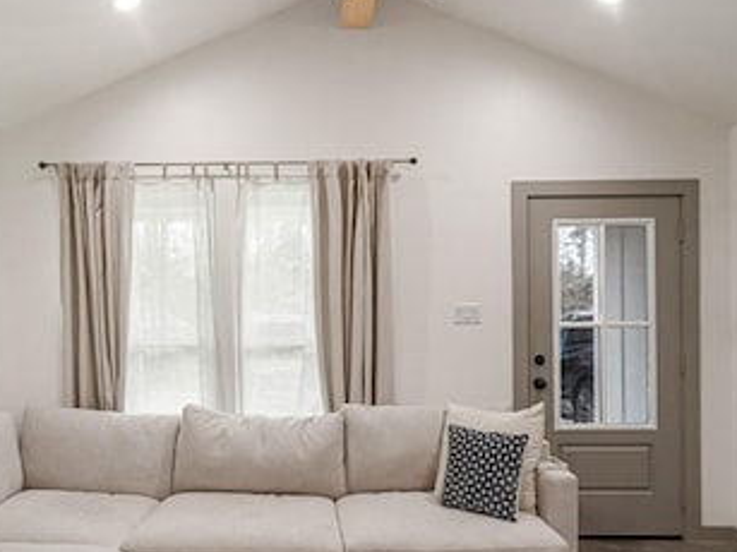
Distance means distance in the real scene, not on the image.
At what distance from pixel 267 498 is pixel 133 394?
1169mm

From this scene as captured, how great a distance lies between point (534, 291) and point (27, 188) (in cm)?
314

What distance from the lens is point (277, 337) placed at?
151 inches

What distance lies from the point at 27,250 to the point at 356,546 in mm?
2653

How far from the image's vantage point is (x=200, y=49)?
13.0ft

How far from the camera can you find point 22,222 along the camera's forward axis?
12.3 ft

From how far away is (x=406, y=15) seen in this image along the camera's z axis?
13.5 feet

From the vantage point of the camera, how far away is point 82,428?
128 inches

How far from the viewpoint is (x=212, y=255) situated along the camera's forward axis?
12.4 feet

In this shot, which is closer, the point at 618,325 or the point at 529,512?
the point at 529,512

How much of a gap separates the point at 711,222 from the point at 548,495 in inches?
82.8

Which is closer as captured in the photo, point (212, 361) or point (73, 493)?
point (73, 493)

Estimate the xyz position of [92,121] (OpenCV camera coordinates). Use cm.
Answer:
(-170, -94, 385)

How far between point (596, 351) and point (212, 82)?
283cm

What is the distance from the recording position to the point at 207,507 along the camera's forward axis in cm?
290

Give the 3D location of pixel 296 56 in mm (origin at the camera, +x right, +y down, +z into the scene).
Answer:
(-468, -1314, 4008)

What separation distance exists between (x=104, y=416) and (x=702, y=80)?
12.2ft

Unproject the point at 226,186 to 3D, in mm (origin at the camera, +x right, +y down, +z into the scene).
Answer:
(-875, -529, 3858)

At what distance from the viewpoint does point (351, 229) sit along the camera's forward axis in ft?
12.5

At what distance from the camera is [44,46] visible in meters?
3.22
